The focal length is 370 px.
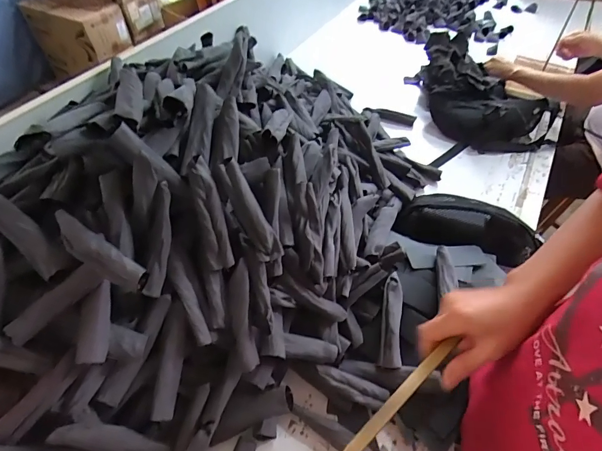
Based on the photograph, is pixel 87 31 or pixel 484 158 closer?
pixel 484 158

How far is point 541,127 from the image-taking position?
3.182 ft

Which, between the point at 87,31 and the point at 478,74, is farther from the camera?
the point at 87,31

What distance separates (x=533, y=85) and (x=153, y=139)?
1.055 meters

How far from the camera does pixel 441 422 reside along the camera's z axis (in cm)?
52.2

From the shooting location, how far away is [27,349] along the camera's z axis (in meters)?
0.430

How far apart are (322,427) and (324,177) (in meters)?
0.373

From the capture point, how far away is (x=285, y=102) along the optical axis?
2.432 feet

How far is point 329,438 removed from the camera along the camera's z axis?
521mm

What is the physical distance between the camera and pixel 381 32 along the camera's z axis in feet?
4.871

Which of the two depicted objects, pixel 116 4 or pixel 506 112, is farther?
pixel 116 4

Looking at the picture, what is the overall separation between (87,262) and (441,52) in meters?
1.073

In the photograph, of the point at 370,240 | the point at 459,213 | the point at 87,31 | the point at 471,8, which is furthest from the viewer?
the point at 87,31

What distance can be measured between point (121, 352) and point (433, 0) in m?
1.687

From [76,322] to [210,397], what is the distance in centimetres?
20.0

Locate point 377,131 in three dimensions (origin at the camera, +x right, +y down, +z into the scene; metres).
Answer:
(0.197, -0.245, 0.956)

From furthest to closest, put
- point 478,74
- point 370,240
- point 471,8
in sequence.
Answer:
point 471,8, point 478,74, point 370,240

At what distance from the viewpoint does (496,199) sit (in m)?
0.864

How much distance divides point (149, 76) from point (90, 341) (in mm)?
418

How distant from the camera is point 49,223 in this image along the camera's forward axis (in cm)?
45.2

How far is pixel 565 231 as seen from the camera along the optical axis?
0.414m

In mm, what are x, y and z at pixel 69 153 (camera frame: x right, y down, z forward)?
(-275, -85, 437)

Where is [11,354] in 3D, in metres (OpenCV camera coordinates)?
(-0.330, 0.147, 0.420)
